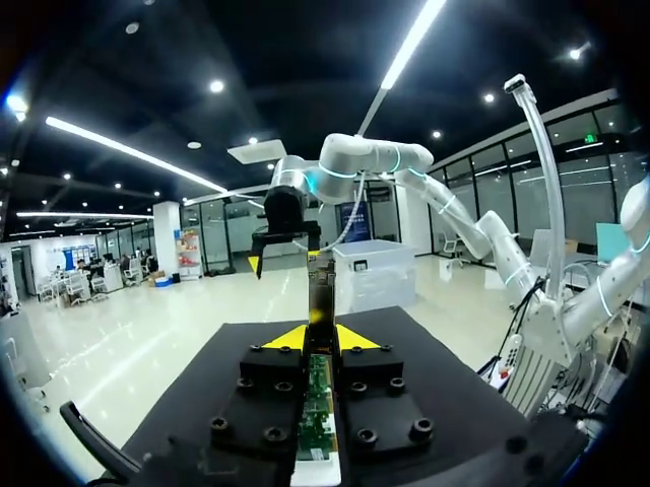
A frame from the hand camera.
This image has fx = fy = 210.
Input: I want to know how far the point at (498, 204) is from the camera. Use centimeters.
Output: 319.8 centimeters
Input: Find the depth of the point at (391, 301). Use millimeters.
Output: 2543 millimeters
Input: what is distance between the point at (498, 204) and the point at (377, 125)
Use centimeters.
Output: 283.7 centimeters
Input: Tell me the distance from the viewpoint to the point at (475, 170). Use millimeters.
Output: 3599 millimeters
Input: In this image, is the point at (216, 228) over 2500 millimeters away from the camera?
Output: yes
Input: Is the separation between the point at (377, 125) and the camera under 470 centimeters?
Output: yes
